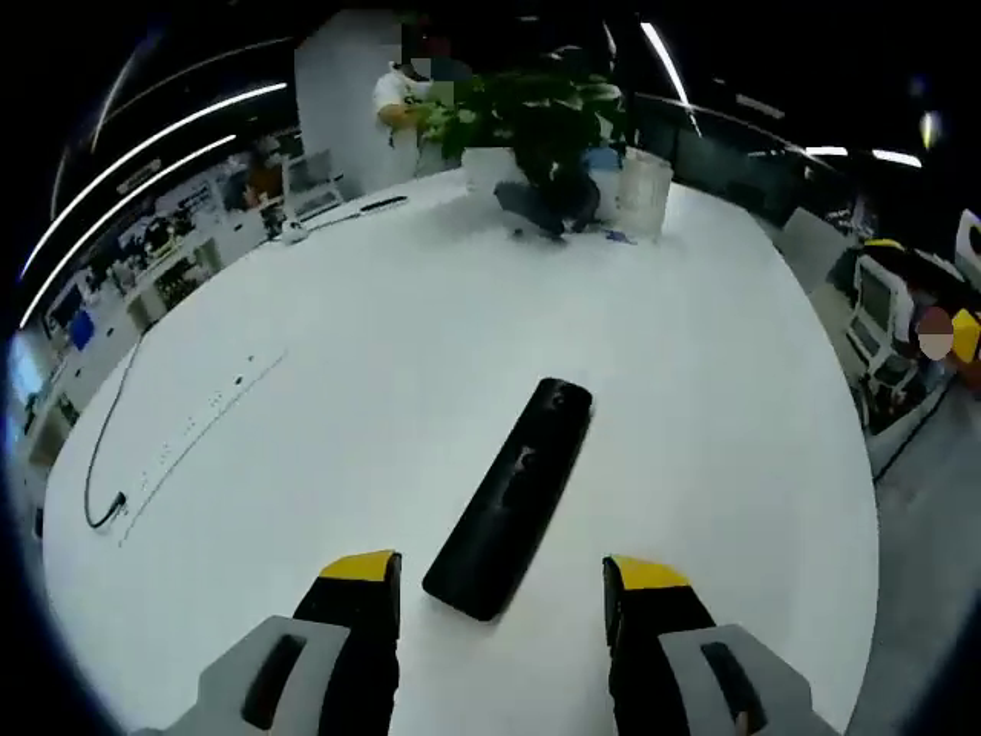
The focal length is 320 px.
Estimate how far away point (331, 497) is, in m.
0.171
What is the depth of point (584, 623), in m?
0.126
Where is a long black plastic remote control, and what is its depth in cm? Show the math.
Position in the image: (512, 497)
Edges: (485, 478), (551, 517)
Size in the image = √((551 - 485)² + (517 - 478)²) = 77 px
Actual size ≈ 4.1 cm
Distance = focal length × actual size / size in the image = 320 × 4.1 / 77 = 17.0 cm
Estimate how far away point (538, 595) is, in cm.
13.7
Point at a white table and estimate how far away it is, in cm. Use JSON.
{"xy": [307, 416], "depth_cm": 21.4}
